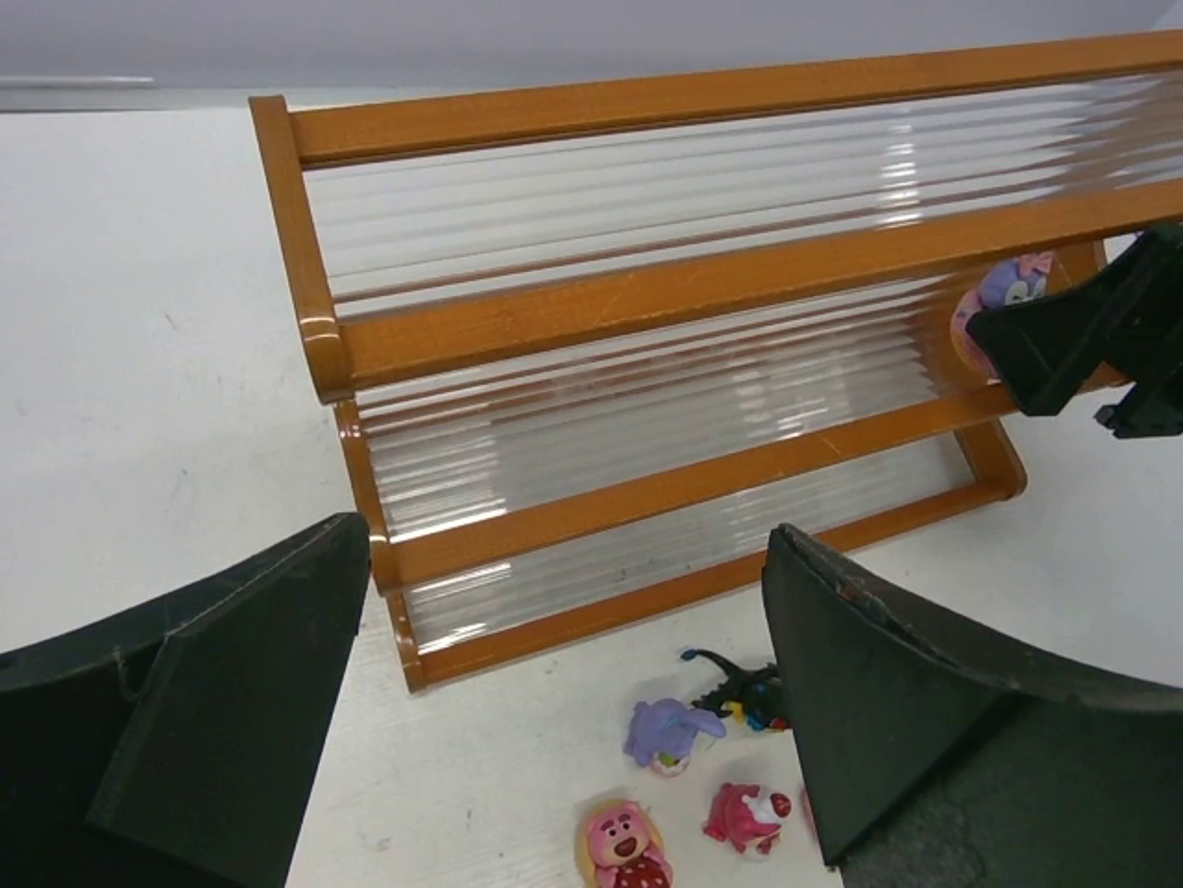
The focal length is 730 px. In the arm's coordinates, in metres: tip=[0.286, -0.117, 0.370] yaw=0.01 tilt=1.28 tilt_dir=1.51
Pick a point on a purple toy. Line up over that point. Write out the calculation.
Purple toy: at (670, 727)
Spot straight below the gripper: (470, 681)
Error right in the image ≈ 0.116 m
Error up in the image ≈ -0.028 m
Image right, in the arm's axes = (cos(yaw), sin(yaw)) = (cos(0.01), sin(0.01)) = (1.000, 0.010)
Image up, in the arm's axes = (-sin(yaw), cos(yaw)) = (-0.010, 1.000)
Move = error right × image right + error up × image up = 0.116 × (1.000, 0.010) + (-0.028) × (-0.010, 1.000) = (0.116, -0.027) m
Goal = tip + move = (0.286, -0.117) + (0.116, -0.027) = (0.402, -0.144) m
Length of the move = √(0.116² + (-0.027)²) = 0.119 m
Already lined up (within 0.02 m)? 0.119 ≥ 0.02, so no
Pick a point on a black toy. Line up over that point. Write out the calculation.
Black toy: at (740, 689)
Spot straight below the gripper: (470, 681)
Error right in the image ≈ 0.173 m
Error up in the image ≈ -0.003 m
Image right, in the arm's axes = (cos(yaw), sin(yaw)) = (cos(0.01), sin(0.01)) = (1.000, 0.010)
Image up, in the arm's axes = (-sin(yaw), cos(yaw)) = (-0.010, 1.000)
Move = error right × image right + error up × image up = 0.173 × (1.000, 0.010) + (-0.003) × (-0.010, 1.000) = (0.173, -0.001) m
Goal = tip + move = (0.286, -0.117) + (0.173, -0.001) = (0.459, -0.118) m
Length of the move = √(0.173² + (-0.001)²) = 0.173 m
Already lined up (within 0.02 m)? 0.173 ≥ 0.02, so no
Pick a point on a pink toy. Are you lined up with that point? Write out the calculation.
Pink toy: at (625, 842)
Spot straight below the gripper: (470, 681)
Error right in the image ≈ 0.094 m
Error up in the image ≈ -0.091 m
Image right, in the arm's axes = (cos(yaw), sin(yaw)) = (cos(0.01), sin(0.01)) = (1.000, 0.010)
Image up, in the arm's axes = (-sin(yaw), cos(yaw)) = (-0.010, 1.000)
Move = error right × image right + error up × image up = 0.094 × (1.000, 0.010) + (-0.091) × (-0.010, 1.000) = (0.095, -0.090) m
Goal = tip + move = (0.286, -0.117) + (0.095, -0.090) = (0.381, -0.207) m
Length of the move = √(0.095² + (-0.090)²) = 0.131 m
Lined up (within 0.02 m)? 0.131 ≥ 0.02, so no
